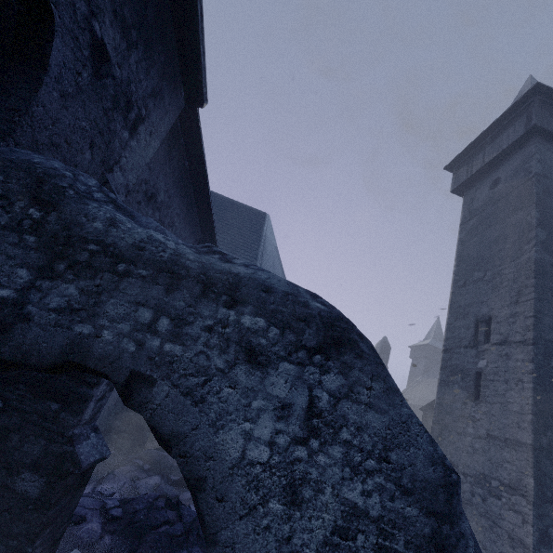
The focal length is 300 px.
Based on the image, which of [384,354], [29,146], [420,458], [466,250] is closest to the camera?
[420,458]

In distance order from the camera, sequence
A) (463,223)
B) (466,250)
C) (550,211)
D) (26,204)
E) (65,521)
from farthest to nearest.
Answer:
(463,223), (466,250), (550,211), (65,521), (26,204)

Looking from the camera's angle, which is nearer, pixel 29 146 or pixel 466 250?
pixel 29 146

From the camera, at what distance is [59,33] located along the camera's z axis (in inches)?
97.3

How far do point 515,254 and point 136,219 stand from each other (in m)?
10.5

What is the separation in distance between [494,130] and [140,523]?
16.2m

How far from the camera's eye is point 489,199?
1112 centimetres

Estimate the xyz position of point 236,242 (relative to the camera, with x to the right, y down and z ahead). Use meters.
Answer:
(-1.92, -1.64, 14.17)

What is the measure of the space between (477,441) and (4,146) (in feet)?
35.0

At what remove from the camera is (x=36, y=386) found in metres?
2.94

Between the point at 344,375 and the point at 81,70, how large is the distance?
359 centimetres

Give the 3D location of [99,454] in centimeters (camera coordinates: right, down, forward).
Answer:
(-187, 187, 315)

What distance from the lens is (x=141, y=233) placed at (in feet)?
6.83

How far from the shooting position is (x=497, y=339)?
842 centimetres

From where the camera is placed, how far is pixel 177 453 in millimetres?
1592

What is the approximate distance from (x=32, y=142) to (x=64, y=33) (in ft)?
3.18

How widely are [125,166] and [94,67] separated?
1302 mm

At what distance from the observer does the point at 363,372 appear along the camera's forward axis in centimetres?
181

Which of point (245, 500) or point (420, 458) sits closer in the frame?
point (245, 500)

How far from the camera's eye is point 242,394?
5.65 feet

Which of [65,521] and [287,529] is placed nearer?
[287,529]

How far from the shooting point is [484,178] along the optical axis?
11887 millimetres

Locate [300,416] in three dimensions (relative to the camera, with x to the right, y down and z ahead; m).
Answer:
(0.14, 0.80, 1.70)
